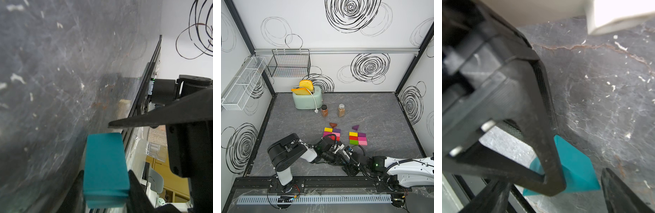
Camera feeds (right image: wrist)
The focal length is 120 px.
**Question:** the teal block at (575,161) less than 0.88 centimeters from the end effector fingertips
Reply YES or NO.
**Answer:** NO.

